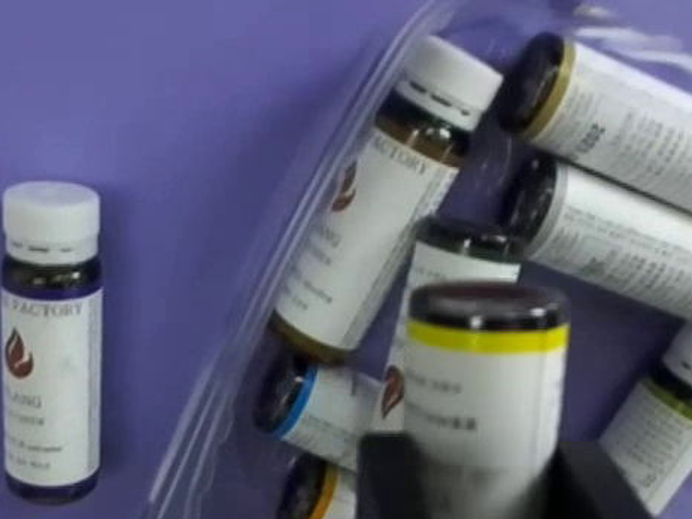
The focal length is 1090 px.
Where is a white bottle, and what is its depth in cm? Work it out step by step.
Location: (49, 212)
Edges: (51, 182), (51, 501)
Apparent span = 501 - 182 = 319 px
Real span ~ 8.0 cm
Depth = focal length * real span / apparent span = 1090 * 8.0 / 319 = 27.3 cm
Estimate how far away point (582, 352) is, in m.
0.293
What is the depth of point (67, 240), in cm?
25.3
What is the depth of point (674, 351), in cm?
28.0
